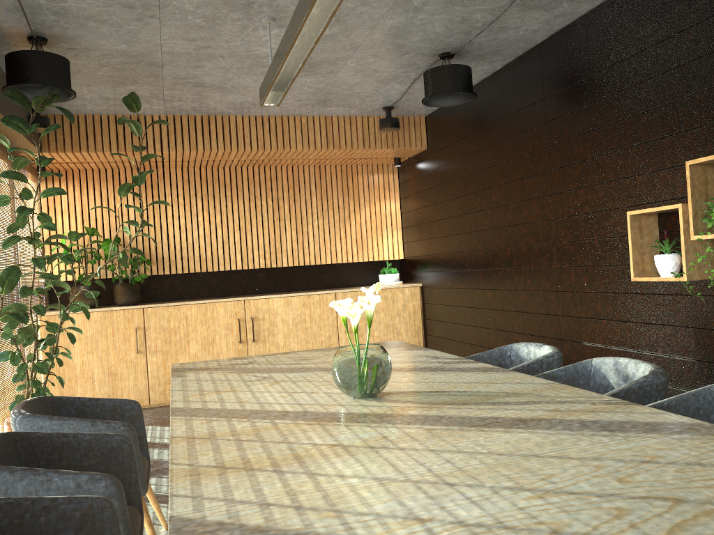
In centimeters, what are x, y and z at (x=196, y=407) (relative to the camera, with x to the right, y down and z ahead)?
(-78, 68, 299)

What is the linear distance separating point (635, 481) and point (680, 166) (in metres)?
3.17

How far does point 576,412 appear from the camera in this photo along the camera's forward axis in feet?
7.95

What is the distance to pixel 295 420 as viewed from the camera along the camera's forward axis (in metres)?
2.61

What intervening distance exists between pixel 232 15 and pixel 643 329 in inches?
152

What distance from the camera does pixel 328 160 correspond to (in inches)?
336

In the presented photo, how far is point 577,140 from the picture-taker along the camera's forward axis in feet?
17.1

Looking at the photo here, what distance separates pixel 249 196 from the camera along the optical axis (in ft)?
28.4

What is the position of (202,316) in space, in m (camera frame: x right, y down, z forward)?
(-1.96, 0.62, 7.83)

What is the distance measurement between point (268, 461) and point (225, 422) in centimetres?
65

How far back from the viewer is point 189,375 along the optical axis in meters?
4.00

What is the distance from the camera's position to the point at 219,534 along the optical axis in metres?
1.50

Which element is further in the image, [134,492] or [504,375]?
[504,375]

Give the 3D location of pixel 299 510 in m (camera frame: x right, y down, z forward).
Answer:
(-0.15, 0.64, 1.62)

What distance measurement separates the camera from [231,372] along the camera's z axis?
4030 mm

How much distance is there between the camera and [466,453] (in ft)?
6.56

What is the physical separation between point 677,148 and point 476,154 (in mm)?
2870

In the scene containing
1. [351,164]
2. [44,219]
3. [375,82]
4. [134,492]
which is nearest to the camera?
[134,492]

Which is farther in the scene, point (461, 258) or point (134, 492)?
point (461, 258)

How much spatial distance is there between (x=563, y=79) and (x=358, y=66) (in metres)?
1.90

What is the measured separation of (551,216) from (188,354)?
185 inches

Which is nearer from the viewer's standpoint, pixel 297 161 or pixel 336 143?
pixel 336 143

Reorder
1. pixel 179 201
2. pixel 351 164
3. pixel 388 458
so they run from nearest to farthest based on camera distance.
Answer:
pixel 388 458
pixel 179 201
pixel 351 164
